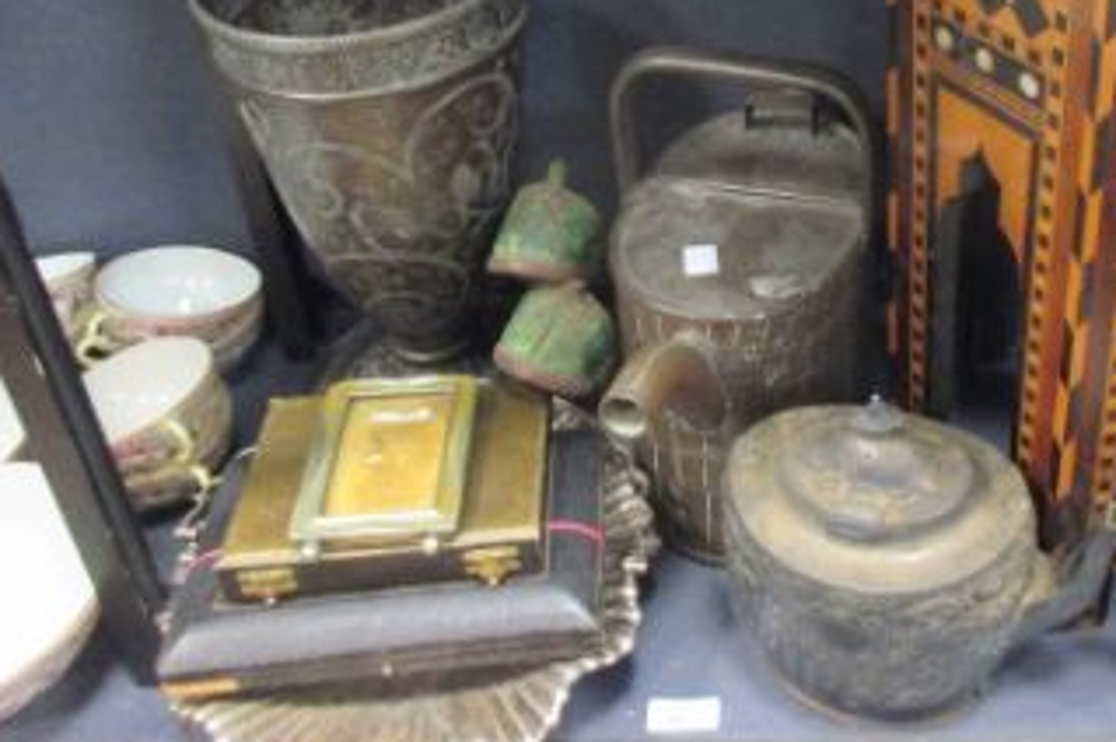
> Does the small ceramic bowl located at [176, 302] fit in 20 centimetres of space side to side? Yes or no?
yes
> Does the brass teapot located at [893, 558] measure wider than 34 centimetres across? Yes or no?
no
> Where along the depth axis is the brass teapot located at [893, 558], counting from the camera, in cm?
99
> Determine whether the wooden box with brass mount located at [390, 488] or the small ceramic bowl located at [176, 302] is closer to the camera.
wooden box with brass mount
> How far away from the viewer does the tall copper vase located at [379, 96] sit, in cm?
107
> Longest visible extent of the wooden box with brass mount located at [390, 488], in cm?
16
